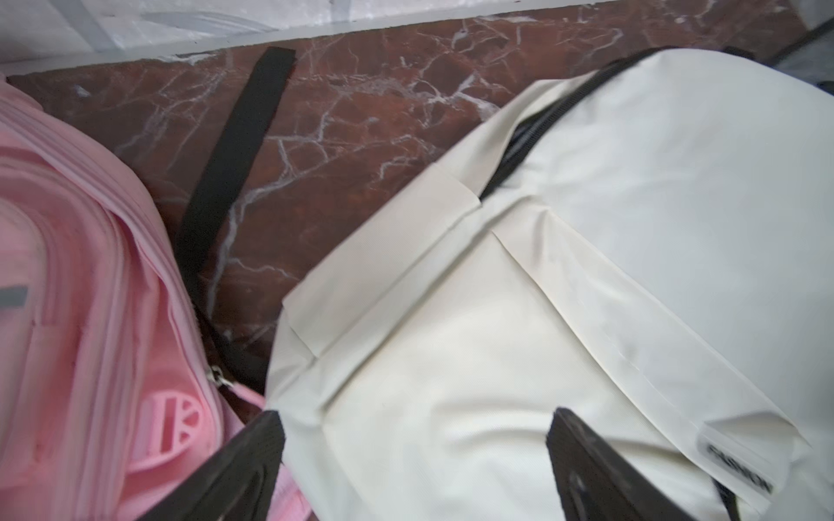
Q: To centre the pink backpack at pixel [117, 417] in the frame, would a right or left pan of the camera help?
A. left
B. right
A: A
Q: For someone being photographed and looking back at this camera, is the pink backpack at pixel [117, 417] on their left or right?
A. right
B. left
A: A
